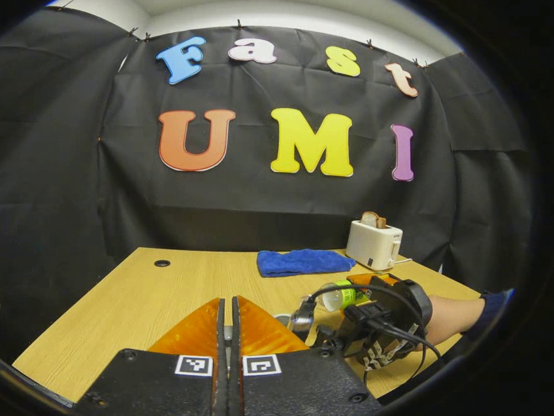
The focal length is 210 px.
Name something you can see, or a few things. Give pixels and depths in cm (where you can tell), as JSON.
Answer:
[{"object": "folded blue cloth", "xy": [303, 261], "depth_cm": 64.7}, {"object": "bottle", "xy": [341, 296]}, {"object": "white toaster", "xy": [374, 244], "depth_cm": 63.8}, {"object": "table", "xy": [148, 294], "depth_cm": 37.0}]

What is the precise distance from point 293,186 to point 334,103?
467 mm

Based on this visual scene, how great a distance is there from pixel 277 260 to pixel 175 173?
51.4 centimetres

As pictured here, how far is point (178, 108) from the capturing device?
2.322 feet

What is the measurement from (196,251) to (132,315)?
0.448 metres

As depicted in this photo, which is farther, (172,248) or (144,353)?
(172,248)

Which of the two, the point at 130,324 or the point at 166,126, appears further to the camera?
the point at 166,126

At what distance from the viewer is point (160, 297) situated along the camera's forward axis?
372mm

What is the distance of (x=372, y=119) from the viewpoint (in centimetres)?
81.2

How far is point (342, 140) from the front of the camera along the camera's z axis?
31.43 inches

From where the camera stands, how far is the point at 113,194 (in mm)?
647

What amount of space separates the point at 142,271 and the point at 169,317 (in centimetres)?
24.5

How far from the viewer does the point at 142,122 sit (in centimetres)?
66.1

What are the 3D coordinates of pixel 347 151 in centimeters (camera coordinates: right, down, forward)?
(30.2, -25.9, 80.3)

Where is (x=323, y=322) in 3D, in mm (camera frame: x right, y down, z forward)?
(112, 261, 368)

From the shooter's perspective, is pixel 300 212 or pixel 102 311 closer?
pixel 102 311

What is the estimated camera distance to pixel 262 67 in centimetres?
74.7

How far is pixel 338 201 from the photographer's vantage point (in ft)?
2.650
